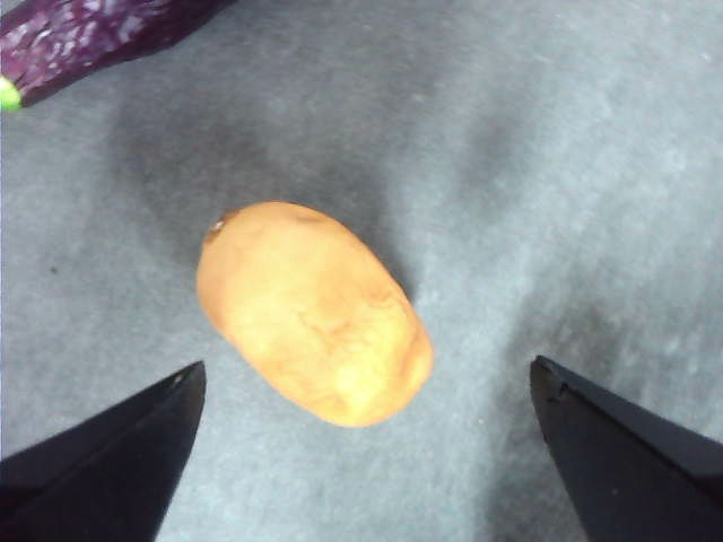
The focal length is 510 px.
(1) What's the distance to the potato from the camera position?
a. 0.158 metres
b. 0.856 metres
c. 0.277 metres
d. 0.487 metres
Solution: a
(2) Confirm or deny: the potato is wider than 0.08 metres.
a. Yes
b. No
Solution: b
(3) At what distance from the camera does the eggplant appear?
a. 0.086 metres
b. 0.028 metres
c. 0.152 metres
d. 0.049 metres
Solution: c
